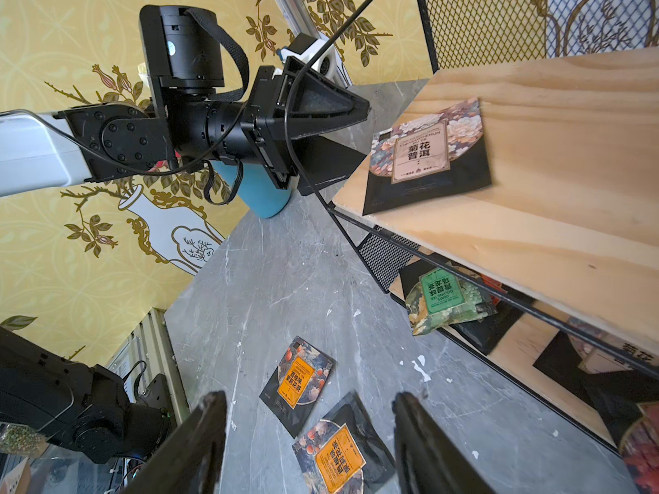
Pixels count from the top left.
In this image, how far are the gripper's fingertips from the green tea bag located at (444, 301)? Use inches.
9.2 in.

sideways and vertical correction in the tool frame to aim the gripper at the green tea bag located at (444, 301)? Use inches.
5.5 in right and 3.2 in down.

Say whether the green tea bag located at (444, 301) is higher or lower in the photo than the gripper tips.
Higher.

